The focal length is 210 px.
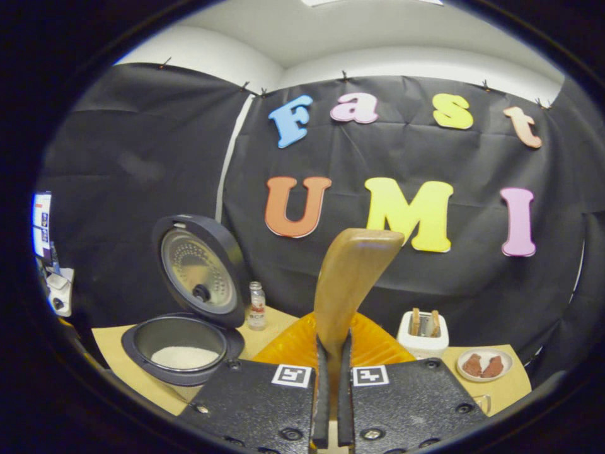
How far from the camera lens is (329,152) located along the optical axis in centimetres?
82.6

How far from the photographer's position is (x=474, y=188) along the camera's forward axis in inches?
22.21

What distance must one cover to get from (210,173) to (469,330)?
1.422 m

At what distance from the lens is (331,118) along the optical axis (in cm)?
82.7

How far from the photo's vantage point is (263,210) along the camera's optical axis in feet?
2.870

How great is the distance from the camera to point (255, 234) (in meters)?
0.875

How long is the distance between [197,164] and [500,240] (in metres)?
1.454

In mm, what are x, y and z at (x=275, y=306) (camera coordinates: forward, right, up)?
(841, -129, -401)

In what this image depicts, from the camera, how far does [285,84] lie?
1.067 meters

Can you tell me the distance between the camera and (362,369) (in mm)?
62

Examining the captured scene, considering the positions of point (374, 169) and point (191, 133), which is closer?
point (374, 169)

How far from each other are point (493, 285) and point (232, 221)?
3.766 feet

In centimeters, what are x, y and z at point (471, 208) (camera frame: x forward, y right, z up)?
(56.5, 62.8, 8.5)

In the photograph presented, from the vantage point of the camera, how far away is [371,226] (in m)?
0.748

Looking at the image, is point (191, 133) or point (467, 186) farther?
point (191, 133)

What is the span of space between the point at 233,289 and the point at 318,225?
548 millimetres

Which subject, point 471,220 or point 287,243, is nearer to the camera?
point 471,220
